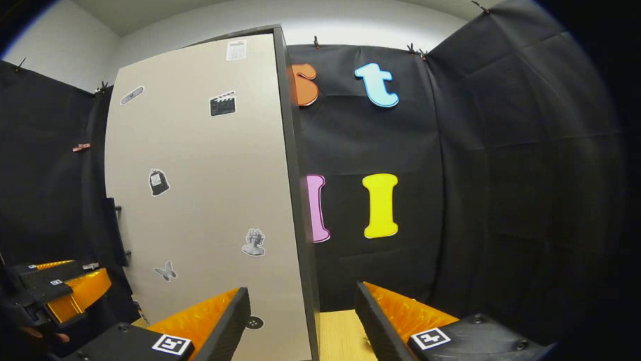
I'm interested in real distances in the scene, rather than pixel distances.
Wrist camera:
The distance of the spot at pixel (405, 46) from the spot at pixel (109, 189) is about 51 inches.
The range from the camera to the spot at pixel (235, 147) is 12 inches.
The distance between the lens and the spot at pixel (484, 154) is 24 inches.
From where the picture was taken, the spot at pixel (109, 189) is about 11 inches away.
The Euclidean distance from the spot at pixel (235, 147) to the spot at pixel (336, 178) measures 22 inches.
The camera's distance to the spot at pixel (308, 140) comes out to 32 inches.
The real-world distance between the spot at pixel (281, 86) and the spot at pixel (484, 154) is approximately 27 inches.
